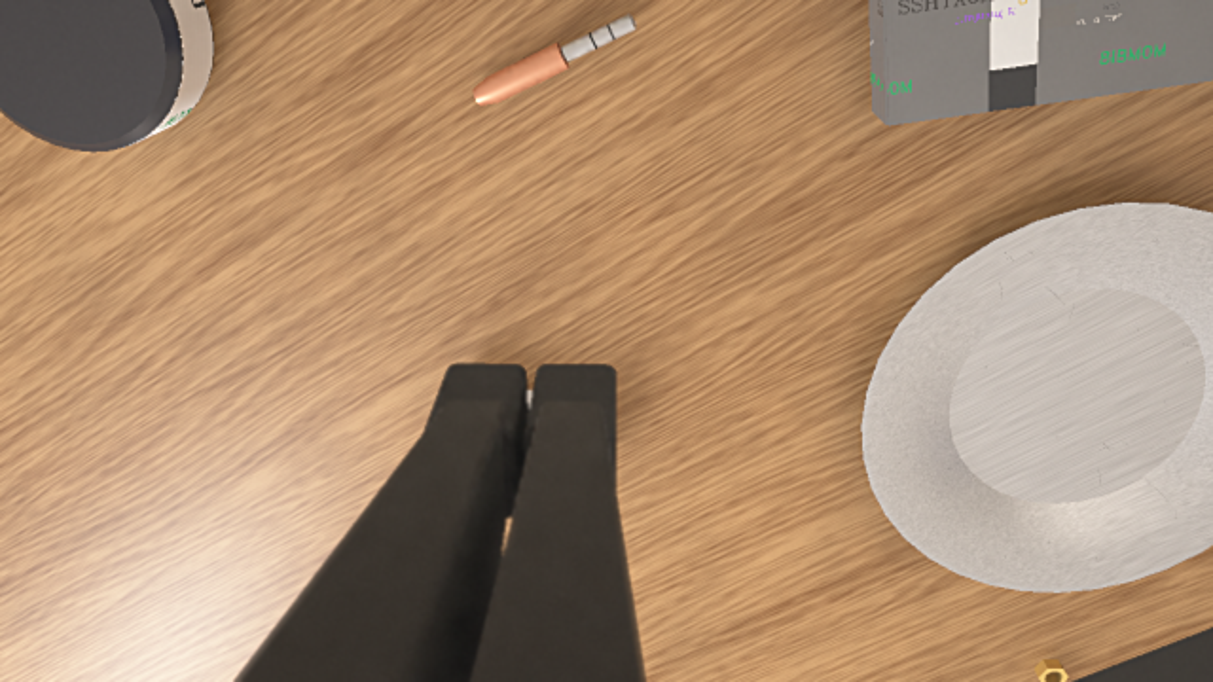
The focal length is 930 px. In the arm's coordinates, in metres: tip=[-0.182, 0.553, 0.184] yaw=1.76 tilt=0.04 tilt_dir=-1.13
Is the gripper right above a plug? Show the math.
Plug: pixel (546, 63)
Where the gripper would land: (619, 52)
Gap right in the picture ~ -0.027 m
Gap up in the picture ~ -0.002 m
Picture right, in the arm's axes = (cos(yaw), sin(yaw)) = (cos(1.76), sin(1.76)) = (-0.188, 0.982)
Picture up, in the arm's axes = (-sin(yaw), cos(yaw)) = (-0.982, -0.188)
Move = gap right * picture right + gap up * picture up = -0.027 * (-0.188, 0.982) + (-0.002) * (-0.982, -0.188) = (0.007, -0.026) m
New position = tip + move = (-0.182, 0.553) + (0.007, -0.026) = (-0.175, 0.527) m
Length of the move = sqrt(0.007**2 + (-0.026)**2) = 0.027 m
Lined up (within 0.02 m)? 0.027 >= 0.02, so no
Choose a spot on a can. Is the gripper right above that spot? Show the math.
Can: pixel (103, 69)
Where the gripper would land: (619, 52)
Gap right in the picture ~ -0.186 m
Gap up in the picture ~ -0.001 m
Picture right, in the arm's axes = (cos(yaw), sin(yaw)) = (cos(1.76), sin(1.76)) = (-0.188, 0.982)
Picture up, in the arm's axes = (-sin(yaw), cos(yaw)) = (-0.982, -0.188)
Move = gap right * picture right + gap up * picture up = -0.186 * (-0.188, 0.982) + (-0.001) * (-0.982, -0.188) = (0.036, -0.182) m
New position = tip + move = (-0.182, 0.553) + (0.036, -0.182) = (-0.146, 0.371) m
Length of the move = sqrt(0.036**2 + (-0.182)**2) = 0.186 m
Lined up (within 0.02 m)? 0.186 >= 0.02, so no
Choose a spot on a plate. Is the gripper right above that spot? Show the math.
Plate: pixel (1056, 404)
Where the gripper would land: (619, 52)
Gap right in the picture ~ 0.195 m
Gap up in the picture ~ -0.148 m
Picture right, in the arm's axes = (cos(yaw), sin(yaw)) = (cos(1.76), sin(1.76)) = (-0.188, 0.982)
Picture up, in the arm's axes = (-sin(yaw), cos(yaw)) = (-0.982, -0.188)
Move = gap right * picture right + gap up * picture up = 0.195 * (-0.188, 0.982) + (-0.148) * (-0.982, -0.188) = (0.109, 0.219) m
New position = tip + move = (-0.182, 0.553) + (0.109, 0.219) = (-0.073, 0.772) m
Length of the move = sqrt(0.109**2 + 0.219**2) = 0.245 m
Lined up (within 0.02 m)? 0.245 >= 0.02, so no
